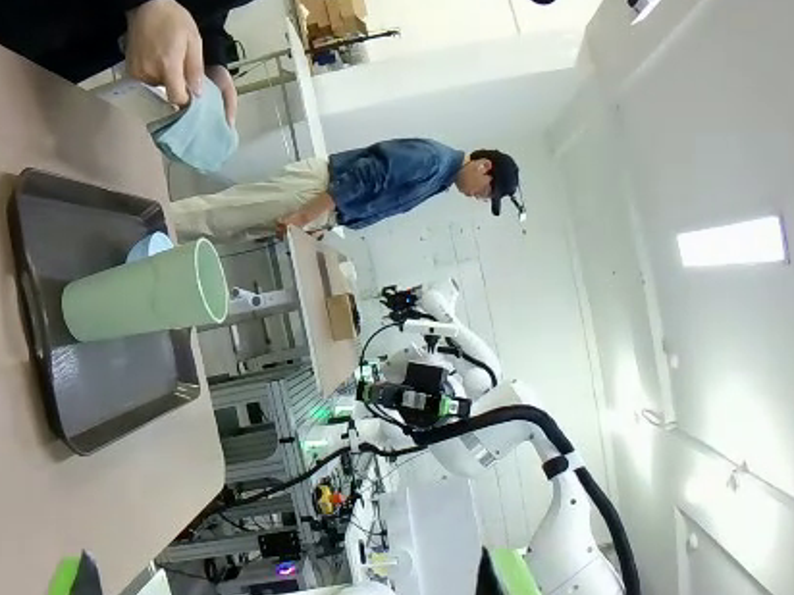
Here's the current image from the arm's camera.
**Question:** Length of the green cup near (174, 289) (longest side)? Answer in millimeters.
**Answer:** Approx. 175 millimeters

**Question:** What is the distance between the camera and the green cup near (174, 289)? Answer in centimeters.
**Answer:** Approx. 65.2 centimeters

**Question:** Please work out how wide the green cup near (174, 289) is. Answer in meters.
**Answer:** Approx. 0.069 meters

